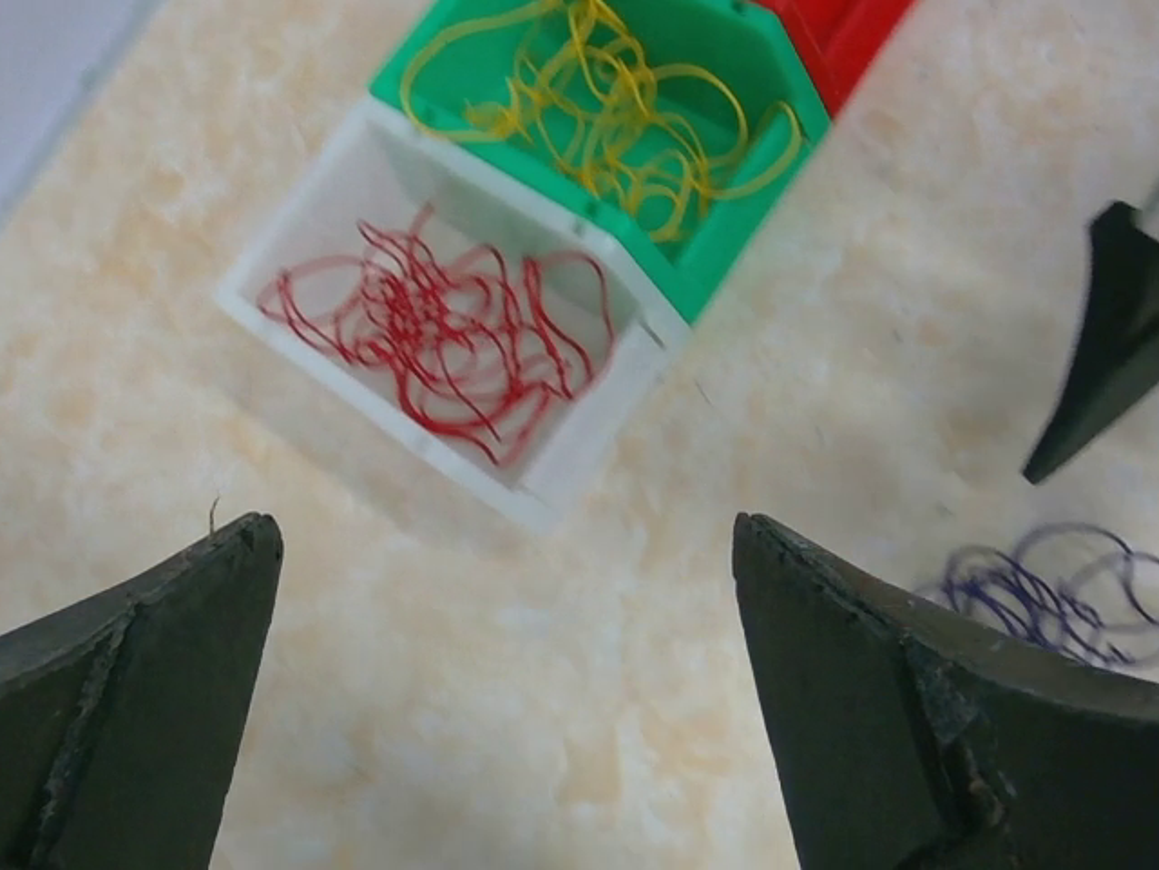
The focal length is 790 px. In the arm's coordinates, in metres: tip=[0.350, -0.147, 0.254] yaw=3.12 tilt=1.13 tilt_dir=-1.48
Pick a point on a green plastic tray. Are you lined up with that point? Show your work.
Green plastic tray: pixel (723, 35)
Going straight down, the gripper lands at: (623, 594)
Error right in the image: about 0.062 m
Error up in the image: about 0.239 m
Image right, in the arm's axes = (cos(yaw), sin(yaw)) = (cos(3.12), sin(3.12)) = (-1.000, 0.022)
Image up, in the arm's axes = (-sin(yaw), cos(yaw)) = (-0.022, -1.000)
Move = error right * image right + error up * image up = 0.062 * (-1.000, 0.022) + 0.239 * (-0.022, -1.000) = (-0.067, -0.238) m
Goal = tip + move = (0.350, -0.147) + (-0.067, -0.238) = (0.283, -0.385) m
Length of the move = sqrt((-0.067)^2 + (-0.238)^2) = 0.247 m
Lined up (within 0.02 m)? 0.247 >= 0.02, so no
